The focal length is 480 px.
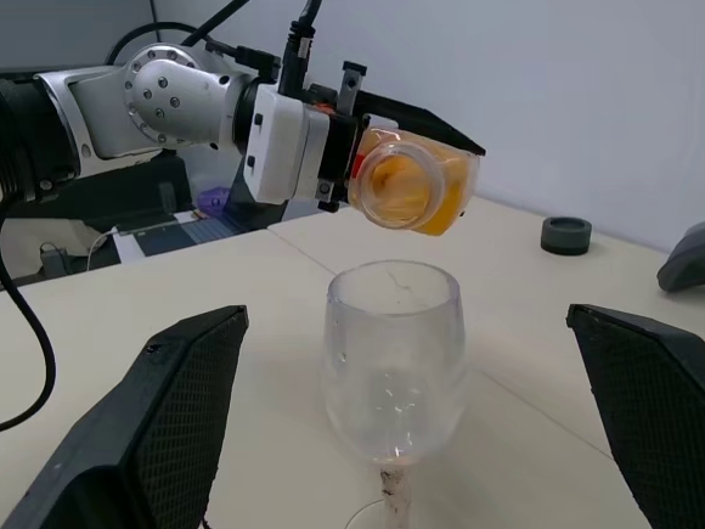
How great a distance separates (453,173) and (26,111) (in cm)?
23.0

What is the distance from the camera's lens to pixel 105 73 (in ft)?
0.908

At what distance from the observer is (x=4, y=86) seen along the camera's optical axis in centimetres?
25.4

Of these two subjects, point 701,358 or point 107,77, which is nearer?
point 701,358

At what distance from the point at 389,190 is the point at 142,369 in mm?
184

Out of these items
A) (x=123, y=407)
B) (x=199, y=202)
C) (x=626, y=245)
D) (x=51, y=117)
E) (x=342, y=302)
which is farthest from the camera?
(x=199, y=202)

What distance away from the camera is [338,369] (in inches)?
7.75

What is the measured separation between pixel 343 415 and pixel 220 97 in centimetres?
18.6

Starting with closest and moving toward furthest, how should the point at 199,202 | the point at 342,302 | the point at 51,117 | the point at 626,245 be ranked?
the point at 342,302 → the point at 51,117 → the point at 626,245 → the point at 199,202

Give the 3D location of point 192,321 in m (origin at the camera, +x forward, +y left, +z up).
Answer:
(0.089, 0.030, -0.011)

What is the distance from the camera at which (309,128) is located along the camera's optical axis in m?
0.236

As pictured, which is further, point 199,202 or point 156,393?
point 199,202

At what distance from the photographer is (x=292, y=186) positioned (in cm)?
24.6

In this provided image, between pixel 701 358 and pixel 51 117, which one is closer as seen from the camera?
pixel 701 358

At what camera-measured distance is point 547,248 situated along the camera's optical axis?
22.87 inches

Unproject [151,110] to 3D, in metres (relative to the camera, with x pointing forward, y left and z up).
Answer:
(0.278, 0.116, 0.089)

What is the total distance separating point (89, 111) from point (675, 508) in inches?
12.38

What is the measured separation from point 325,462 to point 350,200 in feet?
0.565

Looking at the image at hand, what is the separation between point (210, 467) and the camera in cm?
7.8

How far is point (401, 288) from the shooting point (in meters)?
0.209

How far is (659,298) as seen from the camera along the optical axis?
18.45 inches

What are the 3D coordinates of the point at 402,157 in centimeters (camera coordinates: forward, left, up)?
(23.3, -2.5, 5.2)

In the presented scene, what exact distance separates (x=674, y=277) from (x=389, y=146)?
37.1 centimetres
